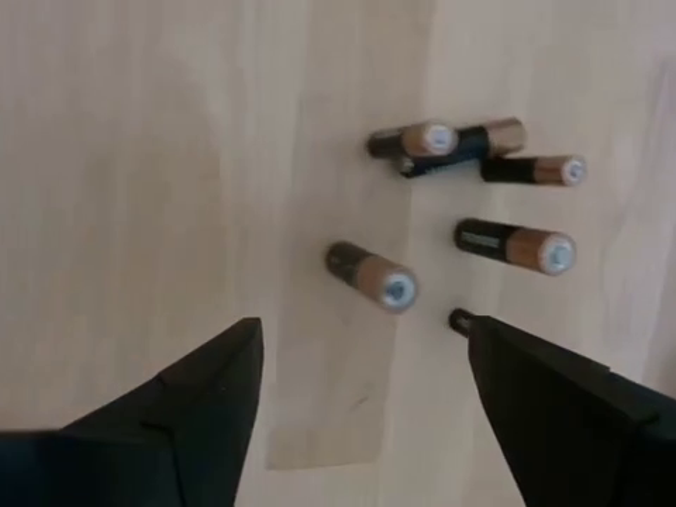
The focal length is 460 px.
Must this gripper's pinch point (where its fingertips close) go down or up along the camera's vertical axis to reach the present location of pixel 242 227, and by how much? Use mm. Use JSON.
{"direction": "up", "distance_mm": 28}

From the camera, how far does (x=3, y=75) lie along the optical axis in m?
0.12

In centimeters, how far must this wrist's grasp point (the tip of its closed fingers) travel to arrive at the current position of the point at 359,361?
6.6

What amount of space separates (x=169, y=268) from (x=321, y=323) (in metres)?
0.06

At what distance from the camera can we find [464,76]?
16.6 cm

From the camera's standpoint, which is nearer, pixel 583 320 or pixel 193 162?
pixel 193 162

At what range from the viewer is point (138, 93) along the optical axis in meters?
0.13

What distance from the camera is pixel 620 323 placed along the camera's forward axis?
0.21m

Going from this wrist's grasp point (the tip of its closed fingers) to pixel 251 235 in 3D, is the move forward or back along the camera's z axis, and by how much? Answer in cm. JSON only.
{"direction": "forward", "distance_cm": 4.2}

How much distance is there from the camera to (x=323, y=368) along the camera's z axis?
0.549 ft

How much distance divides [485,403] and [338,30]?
0.12 m

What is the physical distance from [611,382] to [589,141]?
0.14 m

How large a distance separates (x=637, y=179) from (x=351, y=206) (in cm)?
13.1

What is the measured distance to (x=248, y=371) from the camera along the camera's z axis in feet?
0.29

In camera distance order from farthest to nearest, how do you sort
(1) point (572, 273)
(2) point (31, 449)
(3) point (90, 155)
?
(1) point (572, 273) → (3) point (90, 155) → (2) point (31, 449)

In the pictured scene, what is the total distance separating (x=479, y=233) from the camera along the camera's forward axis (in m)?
0.16

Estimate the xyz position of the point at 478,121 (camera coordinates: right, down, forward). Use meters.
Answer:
(0.052, -0.049, 0.171)

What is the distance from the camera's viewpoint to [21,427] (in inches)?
5.44

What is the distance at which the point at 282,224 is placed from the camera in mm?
154

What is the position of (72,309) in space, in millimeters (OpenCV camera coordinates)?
(-83, 17, 138)

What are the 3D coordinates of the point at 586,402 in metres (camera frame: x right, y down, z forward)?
(0.037, 0.022, 0.067)

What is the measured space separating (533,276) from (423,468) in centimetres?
9.2

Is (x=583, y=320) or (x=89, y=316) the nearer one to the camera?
(x=89, y=316)

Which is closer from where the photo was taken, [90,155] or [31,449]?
[31,449]

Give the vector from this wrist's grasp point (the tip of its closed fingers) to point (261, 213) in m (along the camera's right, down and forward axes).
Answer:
(-0.033, -0.033, 0.042)

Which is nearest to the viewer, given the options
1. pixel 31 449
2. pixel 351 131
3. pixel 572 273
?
pixel 31 449

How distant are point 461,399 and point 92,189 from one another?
158 mm
